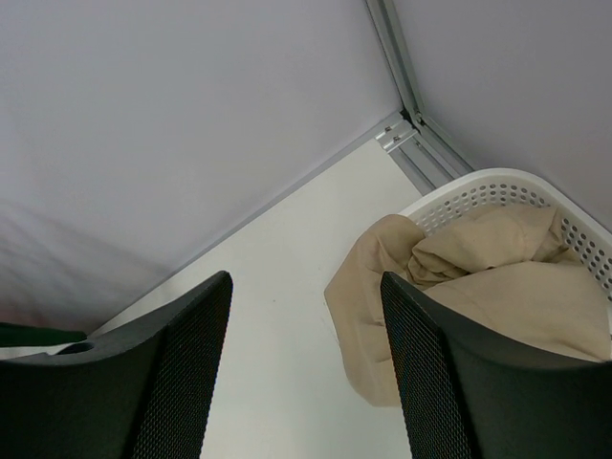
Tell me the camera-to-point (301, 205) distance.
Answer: 26.4 inches
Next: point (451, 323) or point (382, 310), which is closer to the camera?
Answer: point (451, 323)
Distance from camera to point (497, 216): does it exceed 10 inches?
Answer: yes
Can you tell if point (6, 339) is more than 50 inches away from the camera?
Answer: no
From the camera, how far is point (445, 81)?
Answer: 20.1 inches
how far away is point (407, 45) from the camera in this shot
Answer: 21.4 inches
